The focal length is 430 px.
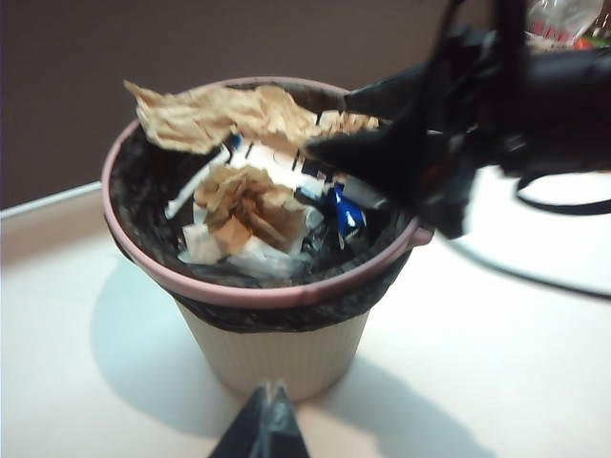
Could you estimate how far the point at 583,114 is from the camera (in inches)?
7.29

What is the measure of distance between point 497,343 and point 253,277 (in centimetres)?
38.0

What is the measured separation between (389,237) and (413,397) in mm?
265

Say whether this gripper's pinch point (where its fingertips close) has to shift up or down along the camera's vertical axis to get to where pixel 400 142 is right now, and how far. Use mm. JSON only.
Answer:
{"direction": "up", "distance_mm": 82}

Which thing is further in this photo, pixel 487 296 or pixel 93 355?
pixel 487 296

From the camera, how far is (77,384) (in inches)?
19.30

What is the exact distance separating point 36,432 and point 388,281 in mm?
416

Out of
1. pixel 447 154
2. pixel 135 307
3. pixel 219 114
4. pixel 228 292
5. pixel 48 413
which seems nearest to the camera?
pixel 447 154

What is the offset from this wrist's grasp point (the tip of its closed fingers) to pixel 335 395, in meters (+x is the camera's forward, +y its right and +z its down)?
(0.391, 0.034, 0.147)

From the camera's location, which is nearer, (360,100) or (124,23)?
(360,100)

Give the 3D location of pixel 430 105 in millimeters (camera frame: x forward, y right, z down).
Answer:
(203, 54, -58)

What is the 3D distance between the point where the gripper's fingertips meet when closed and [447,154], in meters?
0.147

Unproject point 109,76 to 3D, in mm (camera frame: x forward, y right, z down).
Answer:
(567, -266, -200)

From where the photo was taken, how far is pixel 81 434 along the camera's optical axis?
0.455m

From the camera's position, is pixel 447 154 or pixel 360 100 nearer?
pixel 447 154

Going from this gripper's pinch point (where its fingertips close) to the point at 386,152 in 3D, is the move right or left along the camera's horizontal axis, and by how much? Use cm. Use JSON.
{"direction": "right", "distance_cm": 4.7}

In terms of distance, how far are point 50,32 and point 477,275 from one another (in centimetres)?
61.1

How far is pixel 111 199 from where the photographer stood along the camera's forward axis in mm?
311

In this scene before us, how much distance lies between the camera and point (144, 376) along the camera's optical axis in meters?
0.497

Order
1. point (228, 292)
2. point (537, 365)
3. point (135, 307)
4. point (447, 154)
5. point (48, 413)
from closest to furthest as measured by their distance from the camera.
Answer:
point (447, 154), point (228, 292), point (48, 413), point (537, 365), point (135, 307)

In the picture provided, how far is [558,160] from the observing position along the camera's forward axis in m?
0.199

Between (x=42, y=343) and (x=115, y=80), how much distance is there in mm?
343

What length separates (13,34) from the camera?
18.99 inches

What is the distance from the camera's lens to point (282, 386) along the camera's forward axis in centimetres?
41.1

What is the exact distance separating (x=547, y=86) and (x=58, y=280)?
606mm

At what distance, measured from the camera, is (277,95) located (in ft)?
1.272

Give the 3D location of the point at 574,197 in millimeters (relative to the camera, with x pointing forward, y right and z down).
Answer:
(705, 421, -54)
